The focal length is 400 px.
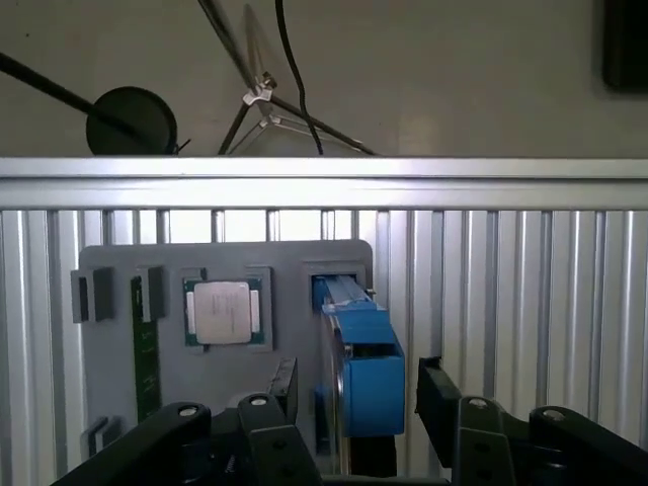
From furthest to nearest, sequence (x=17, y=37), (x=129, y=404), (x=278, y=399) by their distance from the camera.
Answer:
1. (x=17, y=37)
2. (x=129, y=404)
3. (x=278, y=399)

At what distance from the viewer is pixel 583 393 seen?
0.978ft

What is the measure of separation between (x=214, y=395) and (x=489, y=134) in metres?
1.059

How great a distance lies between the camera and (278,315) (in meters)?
0.278

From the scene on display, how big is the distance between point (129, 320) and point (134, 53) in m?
1.038

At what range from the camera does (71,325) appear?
0.285m

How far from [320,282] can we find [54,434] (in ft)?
0.735

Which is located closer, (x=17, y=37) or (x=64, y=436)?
(x=64, y=436)

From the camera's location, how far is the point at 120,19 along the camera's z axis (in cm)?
105.8

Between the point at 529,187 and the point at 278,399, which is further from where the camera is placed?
the point at 529,187

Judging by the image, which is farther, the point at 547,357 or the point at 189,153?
the point at 189,153

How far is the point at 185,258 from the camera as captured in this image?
10.96 inches

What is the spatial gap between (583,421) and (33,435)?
1.128ft

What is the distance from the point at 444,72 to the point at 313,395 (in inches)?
41.53

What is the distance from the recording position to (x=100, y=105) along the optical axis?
1.024 m

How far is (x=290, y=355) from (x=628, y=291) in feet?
0.841

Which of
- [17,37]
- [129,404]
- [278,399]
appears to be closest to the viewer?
[278,399]

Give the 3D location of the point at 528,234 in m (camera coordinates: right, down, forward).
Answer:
(0.151, -0.011, 0.295)

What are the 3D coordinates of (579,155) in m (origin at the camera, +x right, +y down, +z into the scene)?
(0.710, -0.259, 1.100)

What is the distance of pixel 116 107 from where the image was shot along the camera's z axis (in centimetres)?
102.7

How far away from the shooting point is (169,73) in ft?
3.491

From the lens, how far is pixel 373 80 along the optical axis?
42.69 inches

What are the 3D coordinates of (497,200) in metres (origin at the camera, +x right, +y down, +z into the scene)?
(0.128, -0.035, 0.294)
